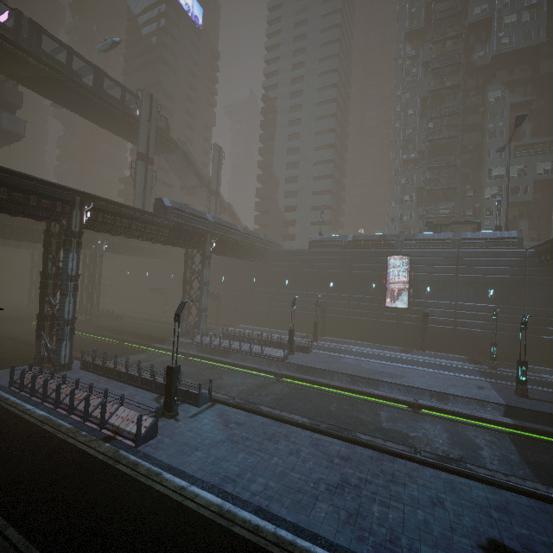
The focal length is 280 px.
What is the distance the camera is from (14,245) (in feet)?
141

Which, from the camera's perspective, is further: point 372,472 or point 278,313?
point 278,313

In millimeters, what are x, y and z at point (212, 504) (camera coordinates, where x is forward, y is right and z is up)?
(8406, -1931, -6922)

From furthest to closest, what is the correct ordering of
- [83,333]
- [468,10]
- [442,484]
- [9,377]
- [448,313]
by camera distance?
[468,10] > [83,333] > [448,313] > [9,377] > [442,484]

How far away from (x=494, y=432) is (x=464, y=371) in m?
9.33

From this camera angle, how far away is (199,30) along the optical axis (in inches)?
2468

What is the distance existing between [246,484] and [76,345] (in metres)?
29.3

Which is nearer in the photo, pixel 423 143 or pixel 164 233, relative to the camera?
pixel 164 233

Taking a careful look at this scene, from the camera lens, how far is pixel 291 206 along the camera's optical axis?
56.9m

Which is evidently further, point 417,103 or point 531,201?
point 417,103

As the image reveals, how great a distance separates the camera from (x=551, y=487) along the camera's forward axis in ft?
34.7

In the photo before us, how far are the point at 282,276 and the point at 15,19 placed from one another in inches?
1475

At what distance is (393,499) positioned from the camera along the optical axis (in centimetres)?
901

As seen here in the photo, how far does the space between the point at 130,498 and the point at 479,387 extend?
75.9 ft

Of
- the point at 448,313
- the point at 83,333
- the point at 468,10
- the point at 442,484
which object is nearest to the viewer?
the point at 442,484

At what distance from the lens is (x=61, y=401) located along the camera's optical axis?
13.7 m

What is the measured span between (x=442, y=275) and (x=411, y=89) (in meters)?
36.1

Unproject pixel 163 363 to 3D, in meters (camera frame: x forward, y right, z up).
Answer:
(25.45, -10.38, -7.99)

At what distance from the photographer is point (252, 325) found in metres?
43.2

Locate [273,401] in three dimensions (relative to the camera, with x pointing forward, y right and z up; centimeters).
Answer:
(1861, -20, -840)

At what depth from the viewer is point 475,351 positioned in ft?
100

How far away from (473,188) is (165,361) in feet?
163

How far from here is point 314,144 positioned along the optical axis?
55.2 metres
